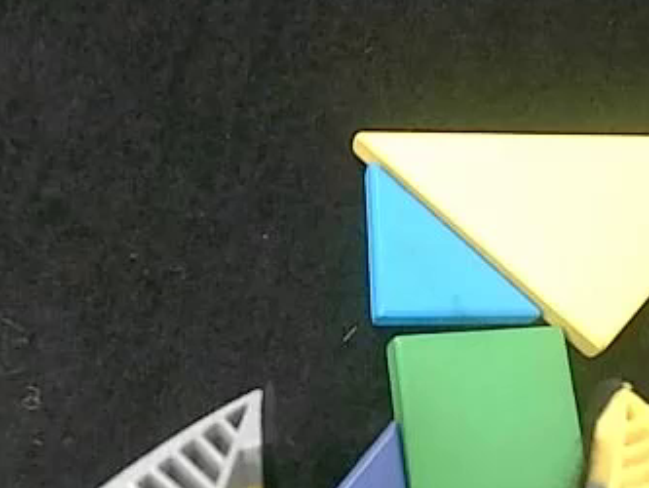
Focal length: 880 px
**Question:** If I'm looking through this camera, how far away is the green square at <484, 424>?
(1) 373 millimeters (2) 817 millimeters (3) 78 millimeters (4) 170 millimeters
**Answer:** (4) 170 millimeters

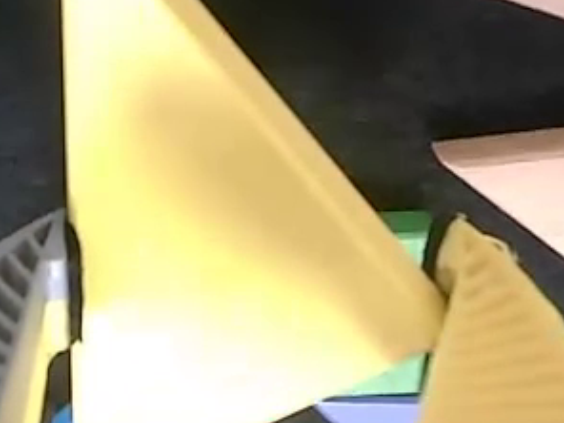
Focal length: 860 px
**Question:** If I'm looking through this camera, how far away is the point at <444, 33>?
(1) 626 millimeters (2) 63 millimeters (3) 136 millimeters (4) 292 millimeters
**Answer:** (3) 136 millimeters

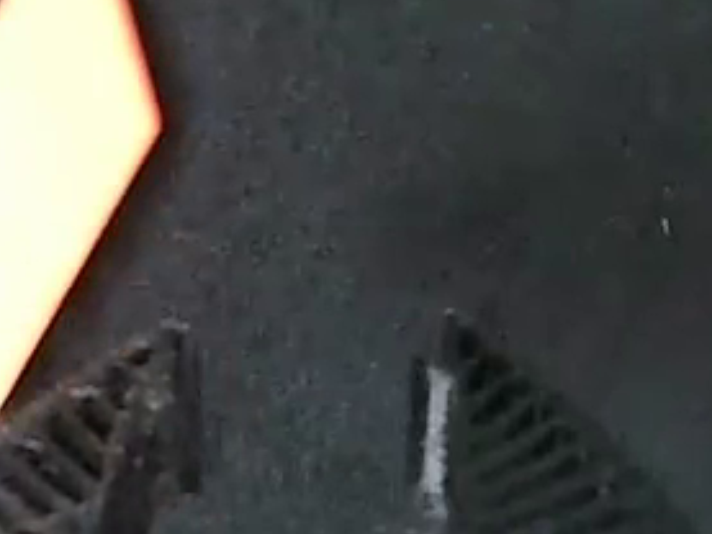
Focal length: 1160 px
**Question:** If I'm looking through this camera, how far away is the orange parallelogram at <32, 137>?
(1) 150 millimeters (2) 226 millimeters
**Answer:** (1) 150 millimeters

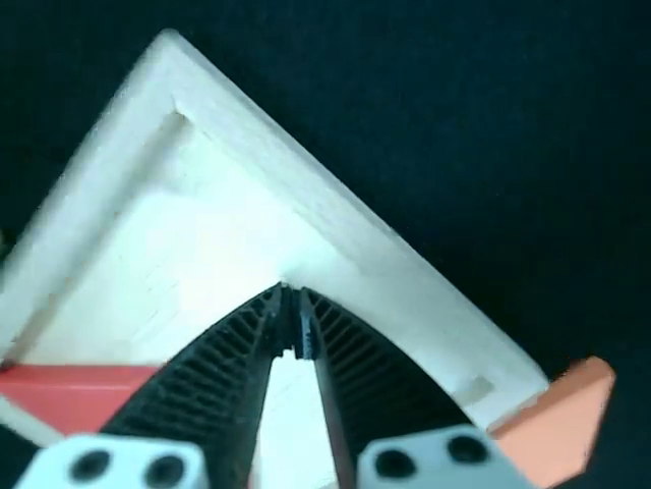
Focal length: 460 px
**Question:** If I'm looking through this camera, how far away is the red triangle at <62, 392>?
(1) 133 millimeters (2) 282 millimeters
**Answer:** (1) 133 millimeters

